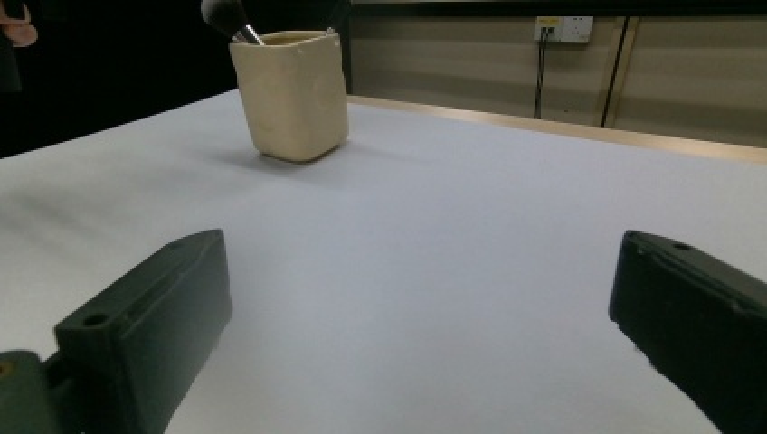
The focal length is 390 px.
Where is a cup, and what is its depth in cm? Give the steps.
Pixel: (292, 85)
Endpoints: (243, 108), (343, 84)
Apparent span = √((343 − 243)² + (108 − 84)²) = 103 px
Physical span ≈ 9.8 cm
Depth = focal length × physical span ÷ apparent span = 390 × 9.8 ÷ 103 = 37.1 cm
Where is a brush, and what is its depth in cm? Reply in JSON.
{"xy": [230, 26], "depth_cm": 34.9}
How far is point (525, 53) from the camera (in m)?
1.36
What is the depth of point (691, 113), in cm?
122.0
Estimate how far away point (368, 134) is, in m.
0.44
